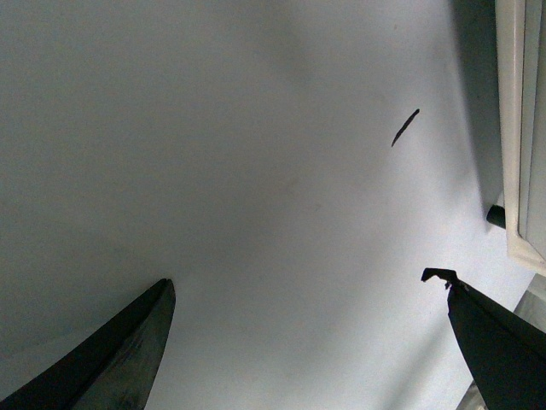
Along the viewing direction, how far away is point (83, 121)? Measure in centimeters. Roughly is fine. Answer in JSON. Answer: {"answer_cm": 7}
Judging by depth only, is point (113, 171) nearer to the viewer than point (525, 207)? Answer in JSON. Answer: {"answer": true}
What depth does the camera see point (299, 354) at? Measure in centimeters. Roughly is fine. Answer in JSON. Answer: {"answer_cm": 16}
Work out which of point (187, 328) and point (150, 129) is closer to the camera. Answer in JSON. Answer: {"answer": "point (150, 129)"}
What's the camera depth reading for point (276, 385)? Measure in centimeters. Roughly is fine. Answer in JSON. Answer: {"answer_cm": 16}
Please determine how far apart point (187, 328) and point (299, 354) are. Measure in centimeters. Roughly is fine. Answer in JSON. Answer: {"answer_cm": 8}
